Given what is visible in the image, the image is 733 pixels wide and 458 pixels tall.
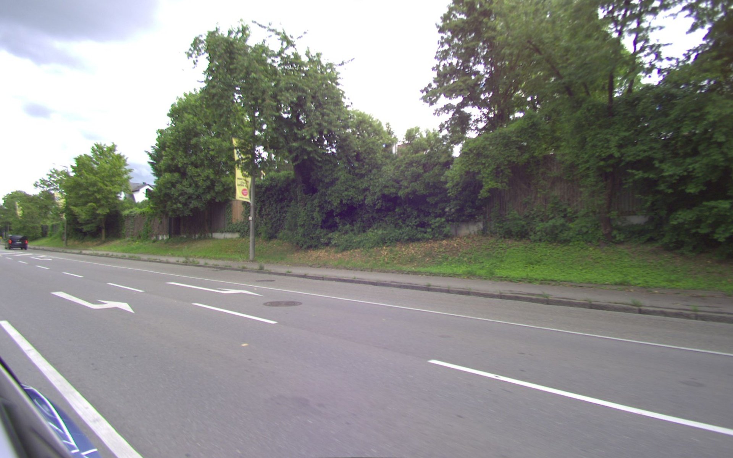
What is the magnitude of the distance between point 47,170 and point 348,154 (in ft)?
218

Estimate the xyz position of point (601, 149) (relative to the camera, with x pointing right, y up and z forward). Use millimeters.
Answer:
(7200, 2278, 11390)

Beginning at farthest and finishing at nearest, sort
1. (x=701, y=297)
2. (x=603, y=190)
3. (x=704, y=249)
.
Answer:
(x=603, y=190) → (x=704, y=249) → (x=701, y=297)

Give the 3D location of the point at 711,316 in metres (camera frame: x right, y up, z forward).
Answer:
(6.70, -1.66, 7.28)

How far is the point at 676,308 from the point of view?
25.1 feet

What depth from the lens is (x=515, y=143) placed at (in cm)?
1415

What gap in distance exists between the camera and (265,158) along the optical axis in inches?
790

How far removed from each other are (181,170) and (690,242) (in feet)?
101

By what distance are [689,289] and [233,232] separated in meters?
27.5

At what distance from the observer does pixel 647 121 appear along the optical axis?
10.8 metres

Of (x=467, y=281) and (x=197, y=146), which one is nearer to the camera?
(x=467, y=281)

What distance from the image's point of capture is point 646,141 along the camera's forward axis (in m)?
10.7

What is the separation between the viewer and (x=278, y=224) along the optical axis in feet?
85.7

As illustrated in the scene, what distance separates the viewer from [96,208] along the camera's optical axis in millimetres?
44958

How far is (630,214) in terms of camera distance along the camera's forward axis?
13.2m

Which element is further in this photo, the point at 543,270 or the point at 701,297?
the point at 543,270

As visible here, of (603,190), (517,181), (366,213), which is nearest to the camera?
(603,190)

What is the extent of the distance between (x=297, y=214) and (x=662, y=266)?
16480 mm

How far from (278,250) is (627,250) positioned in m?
17.3

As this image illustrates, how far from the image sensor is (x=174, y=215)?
101 feet

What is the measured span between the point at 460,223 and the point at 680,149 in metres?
8.12

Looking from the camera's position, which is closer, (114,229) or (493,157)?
(493,157)

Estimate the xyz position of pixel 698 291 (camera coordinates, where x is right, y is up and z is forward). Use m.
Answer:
(8.19, -1.50, 9.25)
